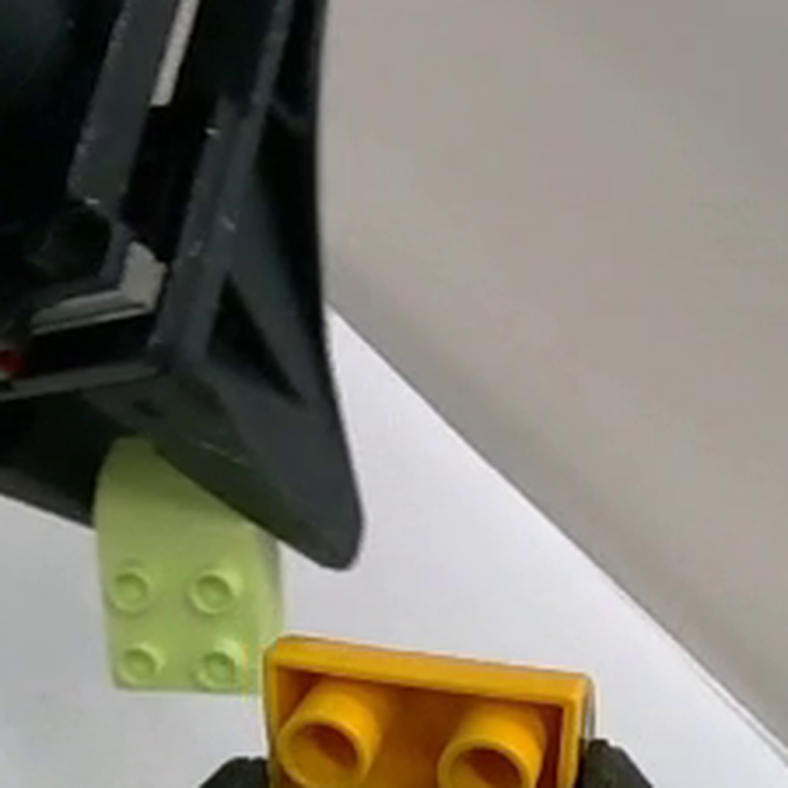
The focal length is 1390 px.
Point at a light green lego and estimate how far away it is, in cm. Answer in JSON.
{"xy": [187, 576], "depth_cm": 26.1}
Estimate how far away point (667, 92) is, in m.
0.703
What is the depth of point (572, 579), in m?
0.740
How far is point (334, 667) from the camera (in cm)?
13.6
